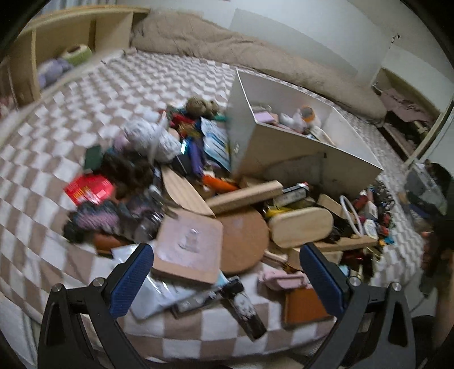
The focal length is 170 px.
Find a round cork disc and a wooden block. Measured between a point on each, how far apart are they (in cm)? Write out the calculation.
Round cork disc: pixel (245, 235), depth ≈ 19.9 cm
Wooden block: pixel (223, 203), depth ≈ 20.6 cm
Offset across the image ≈ 4.5 cm
Depth offset = 20.6 - 19.9 = 0.7 cm
Distance = sqrt(offset across the image^2 + depth offset^2) = sqrt(4.5^2 + 0.7^2) = 4.6 cm
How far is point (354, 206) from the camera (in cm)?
29.5
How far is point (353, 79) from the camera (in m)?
0.994
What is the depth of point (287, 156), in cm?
22.3
